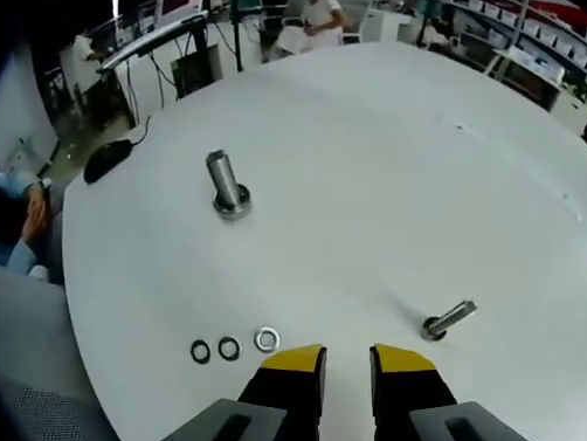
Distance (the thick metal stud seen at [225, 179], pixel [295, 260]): 0.089 metres
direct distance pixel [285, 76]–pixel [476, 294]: 0.508 metres
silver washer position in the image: [268, 337]
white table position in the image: [415, 170]
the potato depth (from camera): potato not found
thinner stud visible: Y
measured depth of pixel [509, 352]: 0.122 metres
